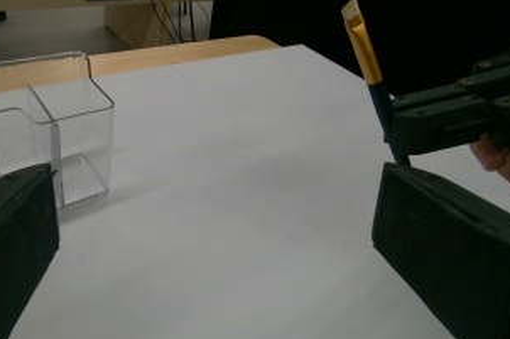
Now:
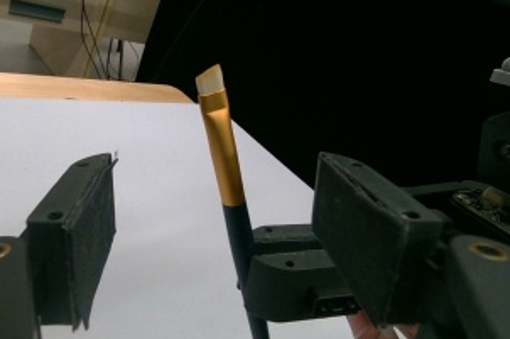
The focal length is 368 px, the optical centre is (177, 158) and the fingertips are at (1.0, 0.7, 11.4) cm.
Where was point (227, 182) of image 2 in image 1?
[368, 67]
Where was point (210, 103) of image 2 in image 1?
[353, 22]
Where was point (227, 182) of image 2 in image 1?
[368, 67]
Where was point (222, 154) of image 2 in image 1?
[363, 51]
